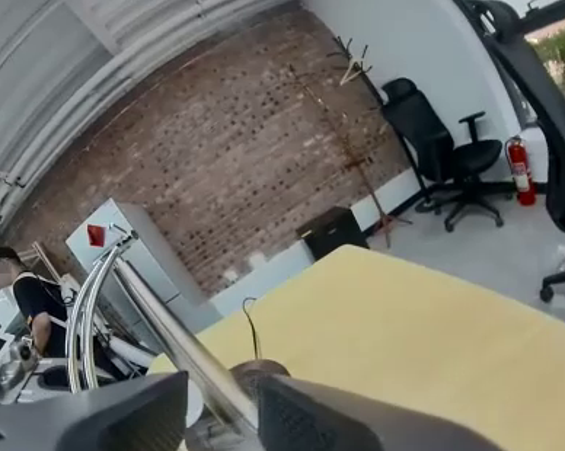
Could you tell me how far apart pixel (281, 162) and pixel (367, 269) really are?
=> About 5.8 ft
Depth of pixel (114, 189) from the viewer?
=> About 5.6 ft
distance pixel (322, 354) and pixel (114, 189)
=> About 7.4 ft
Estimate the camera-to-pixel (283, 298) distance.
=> About 1.6 ft
